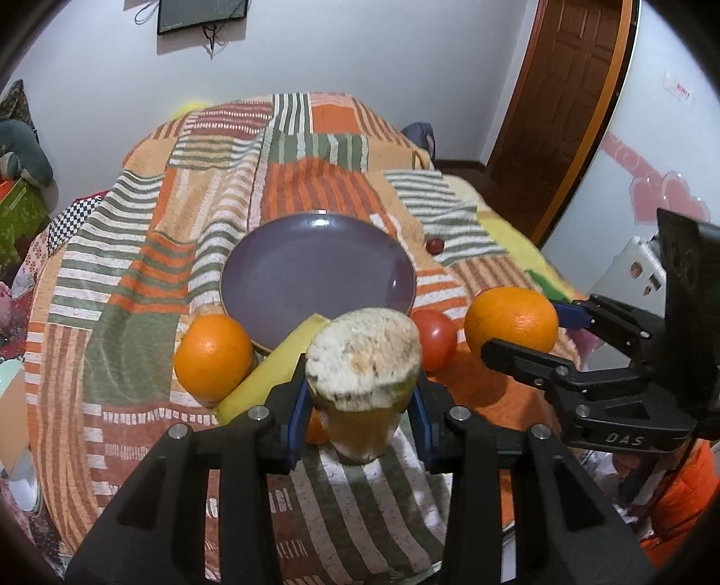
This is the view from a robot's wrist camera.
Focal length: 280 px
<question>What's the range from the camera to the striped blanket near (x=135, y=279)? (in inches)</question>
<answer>The camera is 8.9 in from the striped blanket near (x=135, y=279).</answer>
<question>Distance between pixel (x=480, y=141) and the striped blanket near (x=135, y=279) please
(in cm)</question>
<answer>Estimated: 243.2 cm.</answer>
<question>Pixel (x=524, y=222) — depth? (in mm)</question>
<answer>1797 mm.</answer>
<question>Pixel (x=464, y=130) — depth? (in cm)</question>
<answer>It's 176.5 cm away.</answer>
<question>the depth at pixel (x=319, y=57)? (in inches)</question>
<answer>That's 39.5 in.</answer>
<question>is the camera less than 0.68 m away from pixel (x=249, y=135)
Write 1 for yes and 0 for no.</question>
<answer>1</answer>
